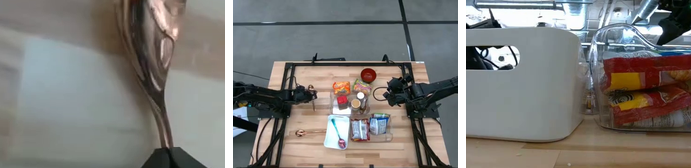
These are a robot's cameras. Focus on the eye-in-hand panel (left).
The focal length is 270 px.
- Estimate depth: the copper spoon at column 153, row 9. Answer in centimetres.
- 10.5 cm
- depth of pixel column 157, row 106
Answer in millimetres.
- 108 mm
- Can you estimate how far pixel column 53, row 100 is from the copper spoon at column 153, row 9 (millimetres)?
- 51 mm
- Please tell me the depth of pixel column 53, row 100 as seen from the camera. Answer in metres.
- 0.105 m
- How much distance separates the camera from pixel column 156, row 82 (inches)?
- 4.2 in
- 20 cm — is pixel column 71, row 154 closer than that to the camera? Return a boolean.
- true
